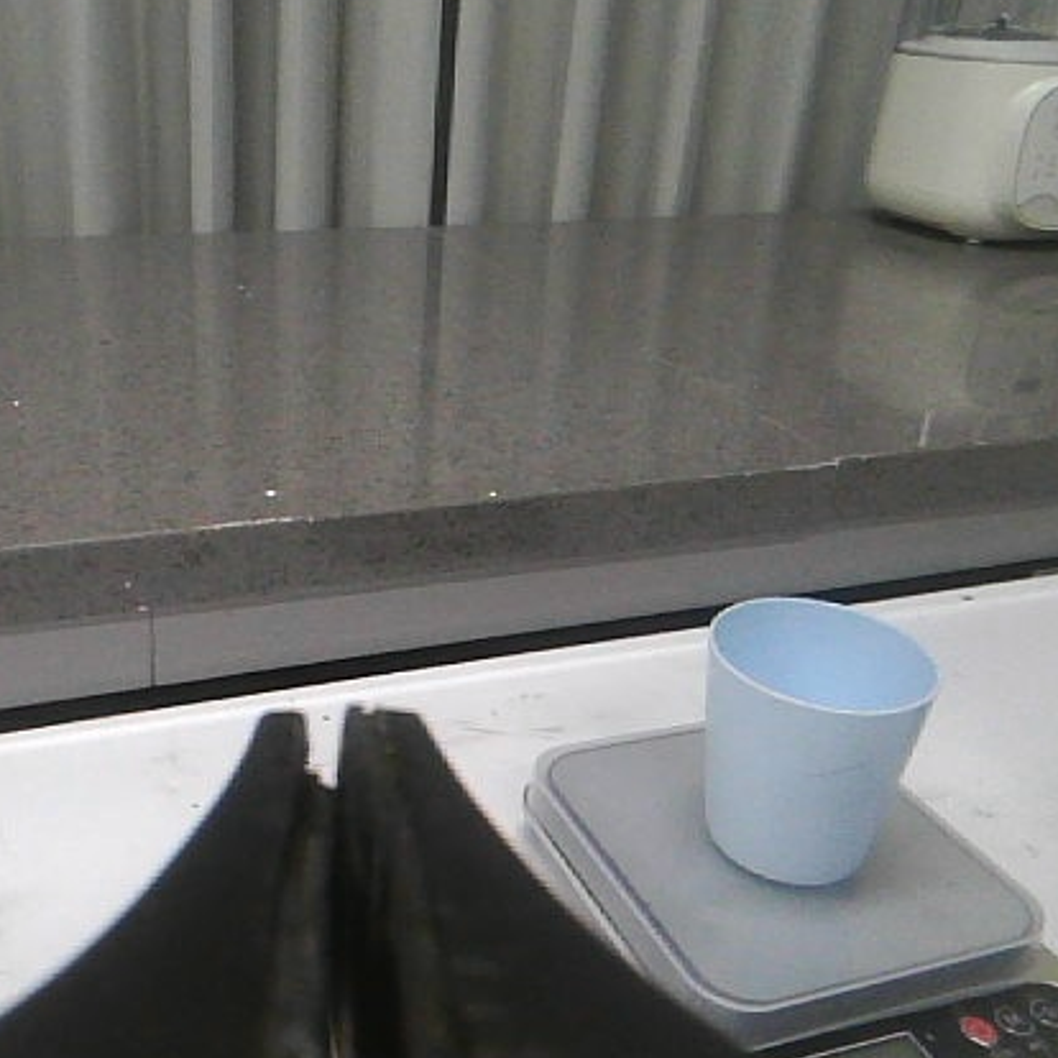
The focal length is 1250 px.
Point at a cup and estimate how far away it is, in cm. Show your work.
Pixel: (819, 765)
Edge pixels: (813, 886), (826, 603)
Size in the image = √((826 - 813)² + (886 - 603)²) = 283 px
Physical size ≈ 10.2 cm
Distance from the camera = focal length × physical size / size in the image = 1250 × 10.2 / 283 = 45.1 cm
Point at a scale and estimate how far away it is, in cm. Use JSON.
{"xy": [854, 944], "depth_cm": 42.9}
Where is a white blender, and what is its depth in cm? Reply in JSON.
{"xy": [1023, 116], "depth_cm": 111.4}
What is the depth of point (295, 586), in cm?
60.5
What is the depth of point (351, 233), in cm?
118.8
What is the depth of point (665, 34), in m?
1.244
